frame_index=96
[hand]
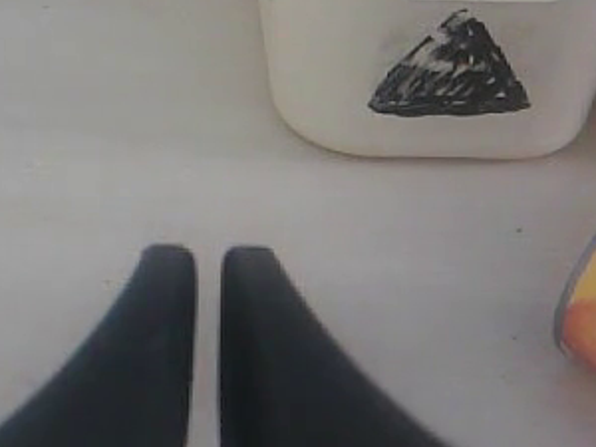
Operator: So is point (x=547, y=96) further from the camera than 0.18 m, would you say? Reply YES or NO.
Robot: YES
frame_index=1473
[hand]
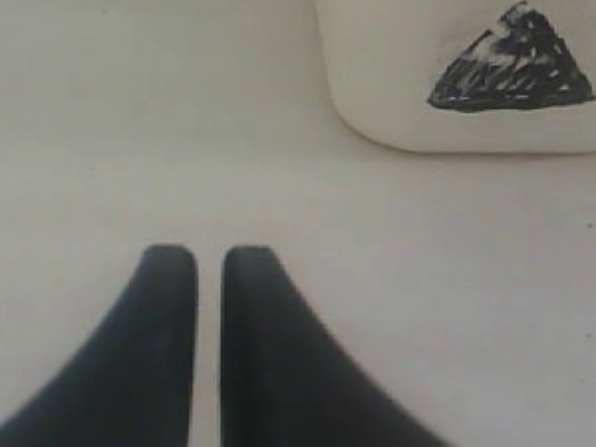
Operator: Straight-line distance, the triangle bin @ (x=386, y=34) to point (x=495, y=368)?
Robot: 0.147 m
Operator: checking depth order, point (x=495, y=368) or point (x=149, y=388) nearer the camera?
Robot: point (x=149, y=388)
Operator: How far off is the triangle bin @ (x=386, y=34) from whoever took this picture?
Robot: 0.417 m
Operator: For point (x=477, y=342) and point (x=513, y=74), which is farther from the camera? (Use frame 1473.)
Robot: point (x=513, y=74)
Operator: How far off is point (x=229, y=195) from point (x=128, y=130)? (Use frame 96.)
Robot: 0.067 m
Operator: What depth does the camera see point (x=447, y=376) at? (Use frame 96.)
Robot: 0.358 m
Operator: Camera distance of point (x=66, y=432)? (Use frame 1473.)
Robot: 0.075 m
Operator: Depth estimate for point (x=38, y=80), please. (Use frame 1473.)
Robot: 0.491 m
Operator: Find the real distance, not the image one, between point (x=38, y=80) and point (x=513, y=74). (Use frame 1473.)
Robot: 0.235 m
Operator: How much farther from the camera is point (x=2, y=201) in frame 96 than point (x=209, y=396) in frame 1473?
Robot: 0.296 m
